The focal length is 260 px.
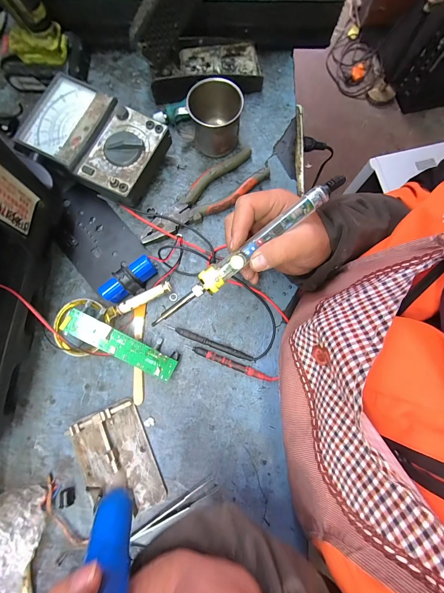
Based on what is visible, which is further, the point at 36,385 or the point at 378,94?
the point at 378,94

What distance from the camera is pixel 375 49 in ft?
4.57

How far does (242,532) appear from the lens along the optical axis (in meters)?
0.17

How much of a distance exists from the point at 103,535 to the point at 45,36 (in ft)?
1.75

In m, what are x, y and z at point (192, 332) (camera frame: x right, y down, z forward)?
(-0.037, 0.046, 0.325)

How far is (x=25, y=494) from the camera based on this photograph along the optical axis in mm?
283

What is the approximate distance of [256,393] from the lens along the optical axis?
31.5 centimetres

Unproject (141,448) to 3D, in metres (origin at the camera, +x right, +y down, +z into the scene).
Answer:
(-0.094, 0.177, 0.300)

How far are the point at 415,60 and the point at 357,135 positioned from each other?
0.38 metres

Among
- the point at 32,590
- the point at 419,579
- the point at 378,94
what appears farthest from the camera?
the point at 378,94

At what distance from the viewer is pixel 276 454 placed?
306mm

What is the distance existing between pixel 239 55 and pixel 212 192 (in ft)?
0.75

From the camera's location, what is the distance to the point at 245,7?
354 mm

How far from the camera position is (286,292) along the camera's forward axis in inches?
13.35

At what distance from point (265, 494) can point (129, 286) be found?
28.7cm

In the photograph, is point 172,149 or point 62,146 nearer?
point 62,146

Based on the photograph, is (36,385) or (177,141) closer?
(36,385)

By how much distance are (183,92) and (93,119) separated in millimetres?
134

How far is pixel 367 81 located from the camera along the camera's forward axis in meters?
1.37

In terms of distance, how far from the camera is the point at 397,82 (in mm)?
1318

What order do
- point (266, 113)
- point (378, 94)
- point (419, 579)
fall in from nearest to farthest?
point (419, 579) → point (266, 113) → point (378, 94)

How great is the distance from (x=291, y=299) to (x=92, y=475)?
0.31m

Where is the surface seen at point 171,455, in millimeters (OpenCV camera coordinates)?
(-59, 186, 302)
